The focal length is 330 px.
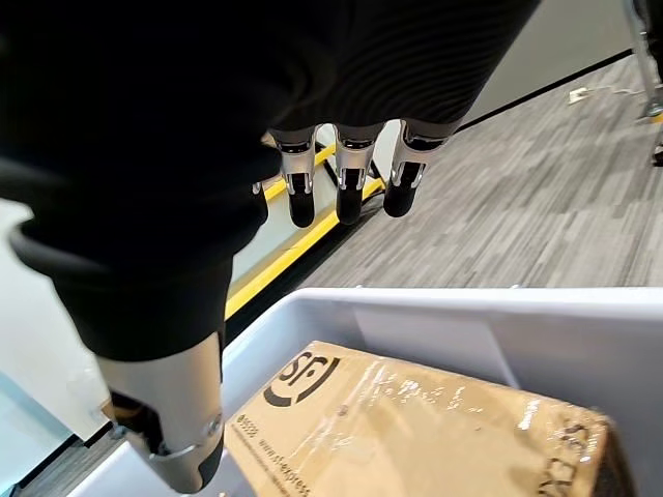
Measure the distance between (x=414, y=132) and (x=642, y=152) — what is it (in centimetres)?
136.1

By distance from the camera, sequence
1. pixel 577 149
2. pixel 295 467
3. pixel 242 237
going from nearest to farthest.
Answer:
pixel 242 237
pixel 295 467
pixel 577 149

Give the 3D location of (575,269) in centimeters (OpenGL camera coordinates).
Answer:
(63.3, -1.3, -80.0)

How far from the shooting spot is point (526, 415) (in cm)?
15.3

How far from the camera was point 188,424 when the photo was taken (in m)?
0.072

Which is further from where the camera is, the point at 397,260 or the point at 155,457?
the point at 397,260

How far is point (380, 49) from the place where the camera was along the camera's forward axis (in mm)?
64

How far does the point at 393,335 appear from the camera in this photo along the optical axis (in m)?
0.266

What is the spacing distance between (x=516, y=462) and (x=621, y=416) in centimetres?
5.8

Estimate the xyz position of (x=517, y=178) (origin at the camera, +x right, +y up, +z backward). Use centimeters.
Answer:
(84.1, 35.9, -137.0)

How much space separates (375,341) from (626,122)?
1.558 m

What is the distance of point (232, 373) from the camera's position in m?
0.361

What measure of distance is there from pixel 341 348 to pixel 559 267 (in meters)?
0.802

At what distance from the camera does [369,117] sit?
8.6 centimetres

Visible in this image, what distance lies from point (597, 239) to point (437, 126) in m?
1.003

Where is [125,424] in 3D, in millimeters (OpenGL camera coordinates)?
(-40, -34, -69)

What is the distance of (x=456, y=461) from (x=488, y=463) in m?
0.015

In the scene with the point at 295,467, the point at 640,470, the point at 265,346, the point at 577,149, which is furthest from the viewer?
the point at 577,149

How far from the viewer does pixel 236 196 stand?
2.21 inches

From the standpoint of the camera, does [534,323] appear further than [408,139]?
Yes

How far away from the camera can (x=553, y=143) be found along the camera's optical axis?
4.718 ft

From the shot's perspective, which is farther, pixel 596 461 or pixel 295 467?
pixel 295 467

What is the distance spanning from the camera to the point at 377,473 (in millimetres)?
174
